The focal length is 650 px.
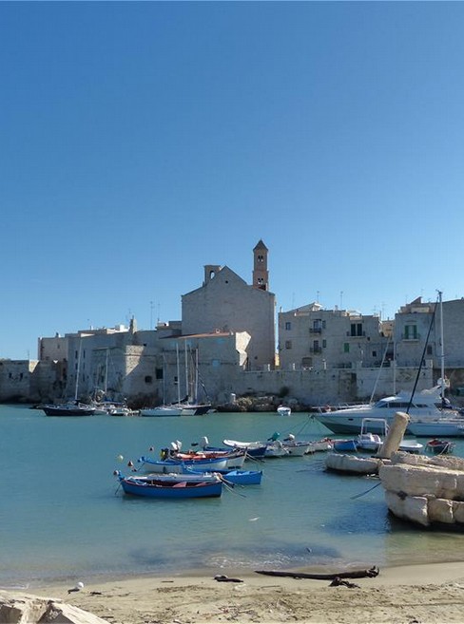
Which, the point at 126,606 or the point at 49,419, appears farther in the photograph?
the point at 49,419

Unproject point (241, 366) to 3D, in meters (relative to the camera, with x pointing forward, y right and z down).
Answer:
(57.97, 0.89, 4.81)

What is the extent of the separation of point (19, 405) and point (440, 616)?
70883 millimetres

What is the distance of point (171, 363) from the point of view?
6050 centimetres

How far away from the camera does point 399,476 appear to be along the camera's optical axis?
1417 centimetres

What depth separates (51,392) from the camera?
74.9 metres

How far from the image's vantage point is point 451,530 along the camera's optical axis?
13484mm

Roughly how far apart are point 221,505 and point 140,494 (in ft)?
8.55

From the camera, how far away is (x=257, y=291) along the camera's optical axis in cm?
6469

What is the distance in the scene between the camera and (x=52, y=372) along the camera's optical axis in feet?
250

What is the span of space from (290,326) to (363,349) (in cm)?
696

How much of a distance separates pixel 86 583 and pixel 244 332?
50.5 m

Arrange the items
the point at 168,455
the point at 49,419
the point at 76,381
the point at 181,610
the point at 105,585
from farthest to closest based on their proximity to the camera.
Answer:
the point at 76,381, the point at 49,419, the point at 168,455, the point at 105,585, the point at 181,610

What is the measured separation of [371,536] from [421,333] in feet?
136

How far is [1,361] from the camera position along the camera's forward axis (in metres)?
75.4

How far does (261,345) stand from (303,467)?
133ft

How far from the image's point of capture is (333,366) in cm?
5709

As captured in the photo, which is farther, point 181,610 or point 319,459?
point 319,459

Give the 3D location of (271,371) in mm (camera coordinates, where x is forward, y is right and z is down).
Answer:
(56250, 3399, 5160)

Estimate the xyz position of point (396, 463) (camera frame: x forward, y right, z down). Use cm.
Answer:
(1591, 399, 368)

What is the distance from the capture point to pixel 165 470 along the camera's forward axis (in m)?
21.2

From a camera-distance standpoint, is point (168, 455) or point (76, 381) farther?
point (76, 381)

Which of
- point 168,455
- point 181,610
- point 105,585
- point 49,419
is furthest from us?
point 49,419
